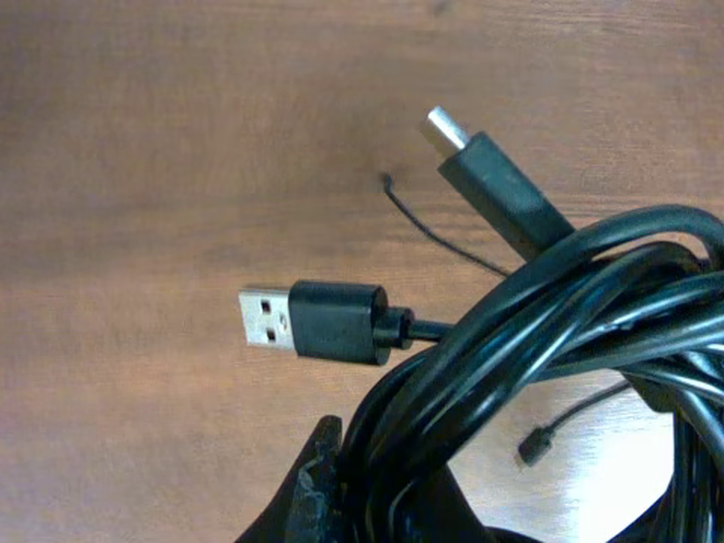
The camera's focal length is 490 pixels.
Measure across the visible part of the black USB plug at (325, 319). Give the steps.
True size ≈ 1.7 cm
Endpoints: (322, 358), (328, 283)
Size in the image = sqrt((328 - 322)^2 + (358 - 283)^2) = 75 px
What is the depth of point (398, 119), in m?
0.345
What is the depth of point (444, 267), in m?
0.335
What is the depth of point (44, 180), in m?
0.294
